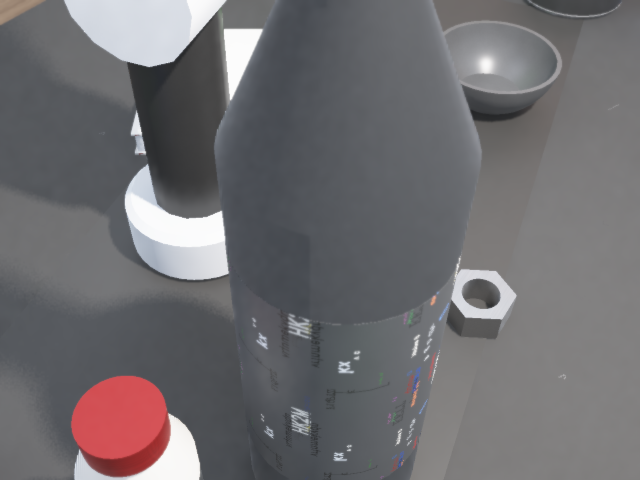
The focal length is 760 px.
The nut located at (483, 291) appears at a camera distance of 409 millimetres.
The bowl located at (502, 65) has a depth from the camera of 549 millimetres.
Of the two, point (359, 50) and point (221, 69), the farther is point (221, 69).
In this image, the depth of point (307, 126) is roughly 181 millimetres.
